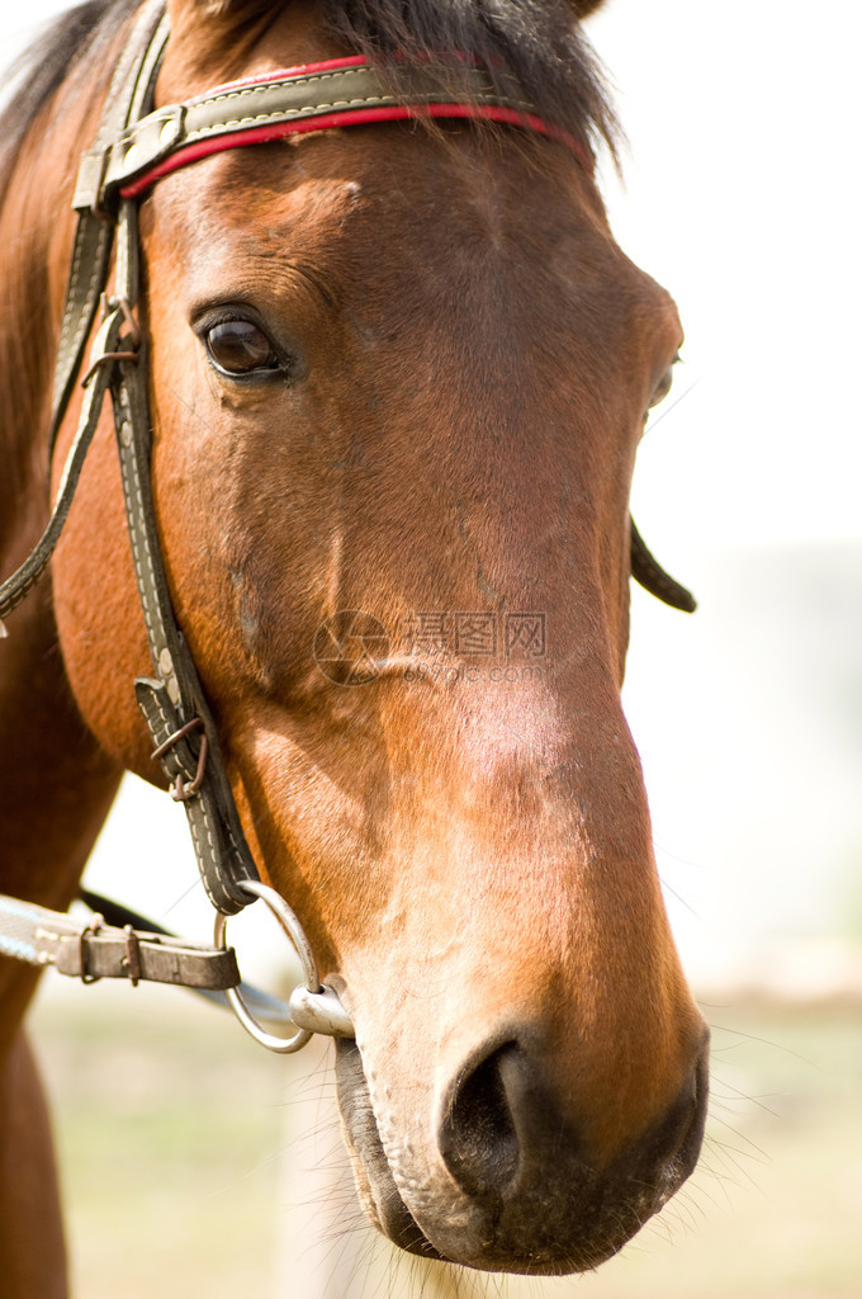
Estimate the camera's range to the metal ring seen at 301,953. Use inches. Just the number.
=> 30.1
So how far away from us is the spot at pixel 421,414 in this picture? Use inches. Just the number.
=> 29.6
How far is the metal ring seen at 301,953 located from the red browband seen at 334,118? Use inches. Just the number.
=> 14.9
i need the depth for the red browband seen at 334,118
Use inches. Just the number.
=> 31.6
